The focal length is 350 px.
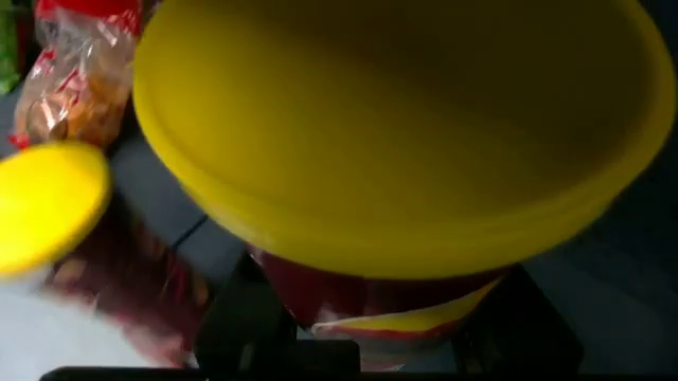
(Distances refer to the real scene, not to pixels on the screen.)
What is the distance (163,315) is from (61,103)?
336mm

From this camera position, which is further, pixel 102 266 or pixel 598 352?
pixel 598 352

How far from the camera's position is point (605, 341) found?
30.3 cm

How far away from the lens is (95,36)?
39.8 centimetres

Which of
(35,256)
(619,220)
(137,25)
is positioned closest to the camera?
(35,256)

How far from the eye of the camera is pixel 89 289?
16.3 cm

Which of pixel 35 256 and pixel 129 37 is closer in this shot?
pixel 35 256

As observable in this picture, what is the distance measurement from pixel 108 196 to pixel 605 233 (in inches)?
14.22

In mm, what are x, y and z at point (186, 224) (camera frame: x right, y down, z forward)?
(-166, 36, 391)

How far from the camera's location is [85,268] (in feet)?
0.504

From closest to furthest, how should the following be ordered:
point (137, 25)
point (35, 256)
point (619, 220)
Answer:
1. point (35, 256)
2. point (619, 220)
3. point (137, 25)

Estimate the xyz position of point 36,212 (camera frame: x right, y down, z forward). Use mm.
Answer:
(-124, 8, 145)

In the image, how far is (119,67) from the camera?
0.405m

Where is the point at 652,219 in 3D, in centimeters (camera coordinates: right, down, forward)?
(23.7, 2.0, 26.0)

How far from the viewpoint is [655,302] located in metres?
0.309

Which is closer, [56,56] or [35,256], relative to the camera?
[35,256]

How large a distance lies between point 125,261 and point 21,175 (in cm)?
5.9

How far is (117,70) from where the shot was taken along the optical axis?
406 millimetres

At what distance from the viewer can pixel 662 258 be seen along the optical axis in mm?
278

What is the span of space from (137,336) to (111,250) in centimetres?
8.7

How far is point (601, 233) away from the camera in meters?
0.298

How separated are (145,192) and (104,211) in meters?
0.303

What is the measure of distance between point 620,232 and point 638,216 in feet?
0.083
